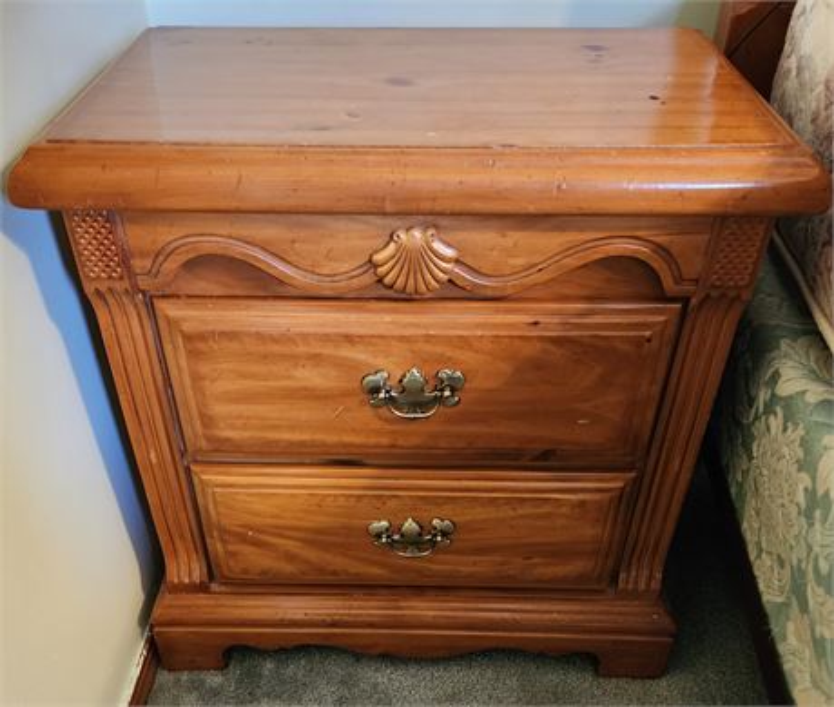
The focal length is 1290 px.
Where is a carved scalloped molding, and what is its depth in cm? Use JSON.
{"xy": [416, 267], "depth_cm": 112.5}
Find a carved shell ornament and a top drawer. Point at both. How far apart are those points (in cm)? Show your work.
Carved shell ornament: pixel (414, 261), depth ~ 112.1 cm
Top drawer: pixel (416, 256), depth ~ 111.8 cm
Gap across the image ~ 0.5 cm
Depth gap = 112.1 - 111.8 = 0.3 cm
Straight-line distance = sqrt(gap across the image**2 + depth gap**2) = sqrt(0.5**2 + 0.3**2) = 0.6 cm
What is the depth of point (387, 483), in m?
1.29
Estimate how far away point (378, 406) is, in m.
1.23
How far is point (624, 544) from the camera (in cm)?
134.8
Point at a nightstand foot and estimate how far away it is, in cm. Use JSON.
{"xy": [191, 649], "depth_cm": 143.4}
